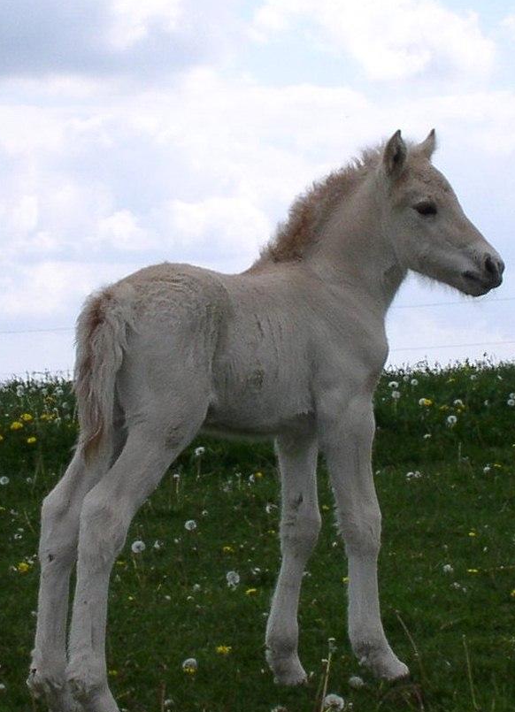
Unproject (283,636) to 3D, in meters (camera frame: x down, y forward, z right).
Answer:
(1.48, 7.20, 0.14)

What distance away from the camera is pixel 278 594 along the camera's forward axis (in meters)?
7.36

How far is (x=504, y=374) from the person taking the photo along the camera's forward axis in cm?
1412

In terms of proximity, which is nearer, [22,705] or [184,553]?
[22,705]

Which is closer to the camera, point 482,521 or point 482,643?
point 482,643

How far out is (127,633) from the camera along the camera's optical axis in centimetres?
810

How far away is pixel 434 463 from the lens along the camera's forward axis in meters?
12.3

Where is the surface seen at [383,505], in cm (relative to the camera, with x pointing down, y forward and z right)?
(119, 1089, 101)

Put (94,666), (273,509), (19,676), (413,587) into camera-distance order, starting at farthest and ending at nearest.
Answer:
(273,509) → (413,587) → (19,676) → (94,666)

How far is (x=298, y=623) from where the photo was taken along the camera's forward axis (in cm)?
823

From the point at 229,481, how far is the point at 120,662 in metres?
4.14

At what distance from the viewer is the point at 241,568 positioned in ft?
31.7

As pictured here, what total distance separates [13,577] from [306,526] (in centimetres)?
278

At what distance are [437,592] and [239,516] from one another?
241cm

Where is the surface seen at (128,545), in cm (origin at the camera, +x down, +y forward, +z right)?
(142, 1021, -96)

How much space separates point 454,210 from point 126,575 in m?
3.52

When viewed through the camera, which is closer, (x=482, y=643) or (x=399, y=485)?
(x=482, y=643)

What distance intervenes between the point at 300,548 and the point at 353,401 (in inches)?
34.9

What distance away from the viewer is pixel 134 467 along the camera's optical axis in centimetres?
634

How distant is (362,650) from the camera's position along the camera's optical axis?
713 cm

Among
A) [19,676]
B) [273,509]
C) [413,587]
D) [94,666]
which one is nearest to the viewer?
[94,666]

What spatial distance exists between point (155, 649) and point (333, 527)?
10.2 ft

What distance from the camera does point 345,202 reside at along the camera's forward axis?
795 cm
